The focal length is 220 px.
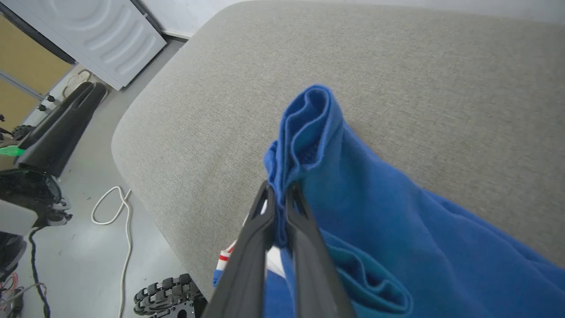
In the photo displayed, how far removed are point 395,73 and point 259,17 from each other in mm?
333

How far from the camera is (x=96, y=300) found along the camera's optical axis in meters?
0.974

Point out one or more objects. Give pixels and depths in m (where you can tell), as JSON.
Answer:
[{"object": "garment", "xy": [353, 176]}, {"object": "white panel", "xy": [96, 35], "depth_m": 1.309}, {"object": "white cord", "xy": [118, 211]}]

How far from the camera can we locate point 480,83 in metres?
0.212

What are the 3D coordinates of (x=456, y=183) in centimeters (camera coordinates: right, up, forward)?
(14.7, -2.2, 17.9)

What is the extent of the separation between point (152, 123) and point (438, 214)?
449mm

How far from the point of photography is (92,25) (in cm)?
126.4

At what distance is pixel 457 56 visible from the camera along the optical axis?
0.783ft

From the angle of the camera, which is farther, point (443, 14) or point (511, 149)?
point (443, 14)

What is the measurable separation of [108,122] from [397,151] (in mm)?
1872

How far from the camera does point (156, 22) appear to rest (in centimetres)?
149.6

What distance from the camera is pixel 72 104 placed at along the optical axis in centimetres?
16.2

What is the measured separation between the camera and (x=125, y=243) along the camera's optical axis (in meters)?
1.077

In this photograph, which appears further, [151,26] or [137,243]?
[151,26]

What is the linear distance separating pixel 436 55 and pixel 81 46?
183.1cm

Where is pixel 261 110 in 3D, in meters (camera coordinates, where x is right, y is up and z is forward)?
(-0.028, 0.065, 0.300)

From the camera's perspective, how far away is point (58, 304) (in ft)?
3.375

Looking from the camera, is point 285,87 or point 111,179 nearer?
point 285,87
